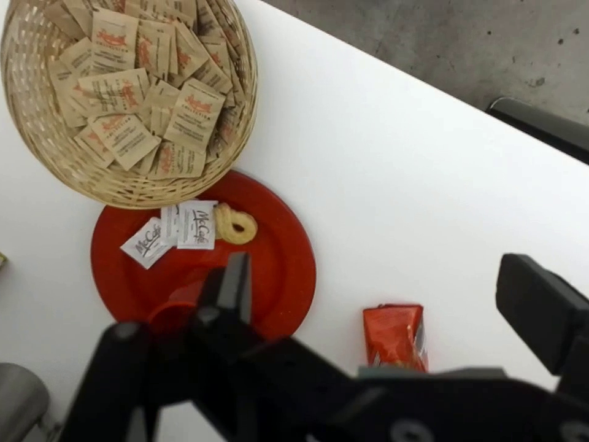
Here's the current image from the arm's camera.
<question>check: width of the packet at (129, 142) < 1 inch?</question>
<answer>no</answer>
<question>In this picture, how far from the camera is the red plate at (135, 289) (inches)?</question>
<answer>21.0</answer>
